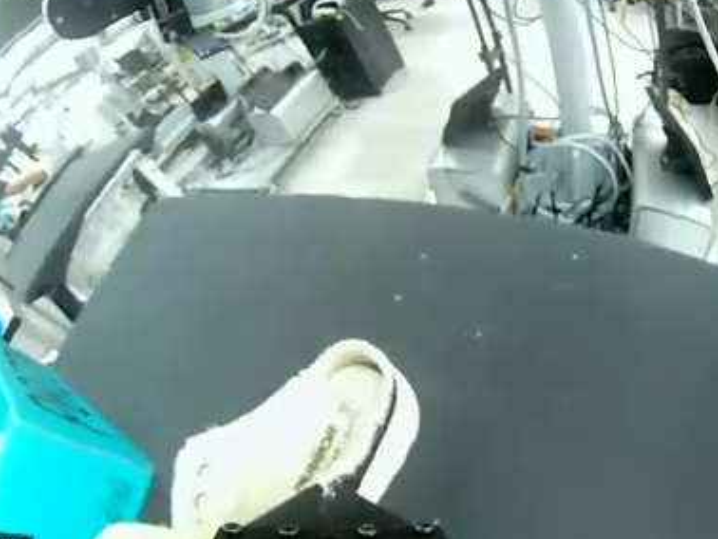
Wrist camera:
Input: What's nearer the camera in this picture, the surface at <291, 207> or the surface at <591, 464>?
Output: the surface at <591, 464>
Input: How far is the surface at <491, 232> from where the picture was taken? Roughly is fine. Write numbers in words.
Output: thirteen inches
Input: How far is the surface at <297, 31> from me, looking through this camera? Roughly is fine. Write numbers in words.
Output: seventy-five inches
